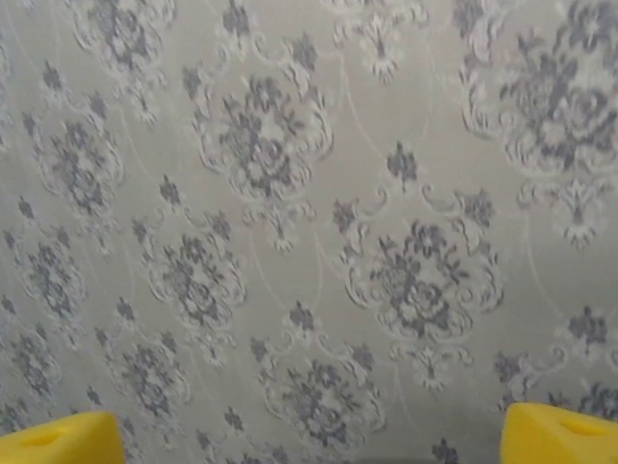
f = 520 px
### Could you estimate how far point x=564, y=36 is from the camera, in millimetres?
Approximately 157 millimetres.

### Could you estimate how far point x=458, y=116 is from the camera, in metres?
Approximately 0.178 metres.

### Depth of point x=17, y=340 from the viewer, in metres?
Approximately 0.358 metres.

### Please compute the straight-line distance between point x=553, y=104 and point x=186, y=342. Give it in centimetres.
Approximately 21.0 centimetres.

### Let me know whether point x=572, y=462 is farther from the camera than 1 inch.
Yes.

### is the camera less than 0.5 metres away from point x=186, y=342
Yes.

